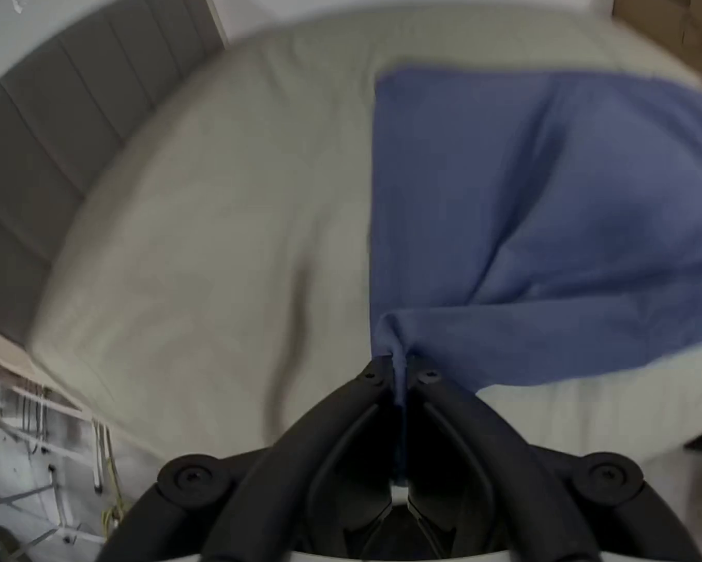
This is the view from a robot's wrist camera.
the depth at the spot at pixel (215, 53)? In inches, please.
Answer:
The camera is 25.3 in from the spot at pixel (215, 53).
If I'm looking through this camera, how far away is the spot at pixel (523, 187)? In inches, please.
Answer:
About 8.2 in.
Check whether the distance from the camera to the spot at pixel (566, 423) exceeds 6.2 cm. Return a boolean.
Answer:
True
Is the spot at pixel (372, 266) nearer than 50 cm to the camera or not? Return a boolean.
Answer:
True
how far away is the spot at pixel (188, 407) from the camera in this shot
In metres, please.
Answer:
It's about 0.192 m away.
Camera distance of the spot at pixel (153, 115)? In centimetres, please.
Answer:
Approximately 49.6 cm.
